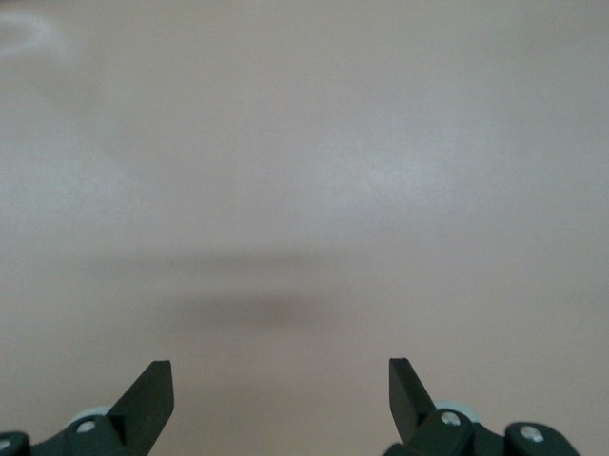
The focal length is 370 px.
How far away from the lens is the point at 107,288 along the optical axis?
0.601 meters

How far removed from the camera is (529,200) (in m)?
0.546

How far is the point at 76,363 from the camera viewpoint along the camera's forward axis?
0.610m

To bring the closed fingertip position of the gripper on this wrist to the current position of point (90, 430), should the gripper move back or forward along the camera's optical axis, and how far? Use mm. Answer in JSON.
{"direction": "back", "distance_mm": 63}

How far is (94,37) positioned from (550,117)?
0.707m

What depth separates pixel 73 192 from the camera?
0.594 m

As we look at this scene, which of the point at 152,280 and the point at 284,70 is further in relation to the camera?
the point at 152,280

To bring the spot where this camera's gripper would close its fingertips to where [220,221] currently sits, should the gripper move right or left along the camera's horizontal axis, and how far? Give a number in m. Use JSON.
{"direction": "left", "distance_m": 0.126}

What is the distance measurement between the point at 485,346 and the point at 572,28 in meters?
0.484

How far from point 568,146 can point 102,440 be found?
0.647 metres

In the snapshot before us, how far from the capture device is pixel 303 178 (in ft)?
1.862

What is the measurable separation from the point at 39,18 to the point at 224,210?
423mm

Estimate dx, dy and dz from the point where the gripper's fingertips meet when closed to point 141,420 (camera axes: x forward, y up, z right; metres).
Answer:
(-0.043, -0.004, -0.044)

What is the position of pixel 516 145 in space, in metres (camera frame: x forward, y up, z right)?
(0.542, 0.124, 0.311)

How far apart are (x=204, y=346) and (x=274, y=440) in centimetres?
19.4

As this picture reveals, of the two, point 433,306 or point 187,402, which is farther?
point 187,402

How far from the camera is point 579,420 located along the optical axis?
56.4 cm

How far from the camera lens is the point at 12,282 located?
606mm

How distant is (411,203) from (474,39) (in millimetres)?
257

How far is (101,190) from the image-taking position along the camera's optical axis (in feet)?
1.939

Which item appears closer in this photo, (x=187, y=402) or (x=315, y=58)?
(x=315, y=58)

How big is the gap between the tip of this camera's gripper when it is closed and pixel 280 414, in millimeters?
497

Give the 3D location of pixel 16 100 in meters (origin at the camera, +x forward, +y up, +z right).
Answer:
(0.590, 0.209, -0.469)

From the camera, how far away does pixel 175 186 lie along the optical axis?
1.911ft

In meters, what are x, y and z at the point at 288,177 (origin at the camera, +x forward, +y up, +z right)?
(0.569, 0.081, -0.028)
